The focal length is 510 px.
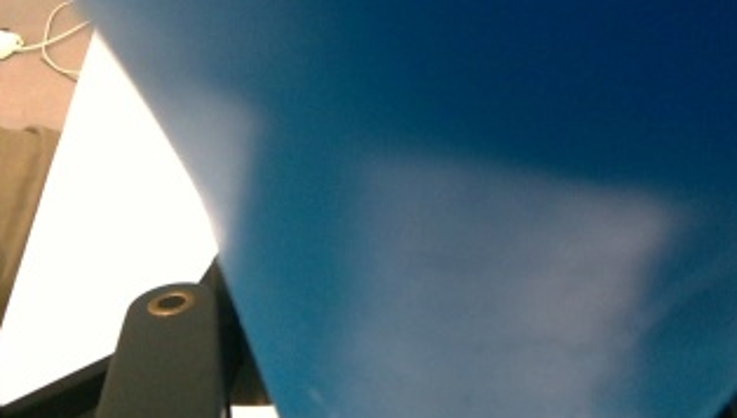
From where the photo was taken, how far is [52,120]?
125.0cm

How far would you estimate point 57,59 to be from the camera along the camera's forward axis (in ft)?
4.631

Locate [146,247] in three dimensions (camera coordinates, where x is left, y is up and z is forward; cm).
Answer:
(8.5, -1.5, 19.9)

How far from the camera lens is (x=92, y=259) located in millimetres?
198

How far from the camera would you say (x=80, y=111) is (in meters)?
0.253

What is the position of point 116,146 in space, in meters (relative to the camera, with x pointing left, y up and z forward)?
(0.115, 0.029, 0.236)

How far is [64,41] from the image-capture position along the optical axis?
4.828 ft

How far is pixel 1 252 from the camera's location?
350mm

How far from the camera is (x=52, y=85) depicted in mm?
1344

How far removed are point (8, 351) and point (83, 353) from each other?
2.6cm

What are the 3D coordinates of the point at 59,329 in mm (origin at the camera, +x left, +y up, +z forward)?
(105, -41, 180)

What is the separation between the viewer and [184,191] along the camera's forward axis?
0.216 metres

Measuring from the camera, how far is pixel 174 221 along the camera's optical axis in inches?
8.13

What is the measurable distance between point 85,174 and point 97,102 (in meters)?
0.051
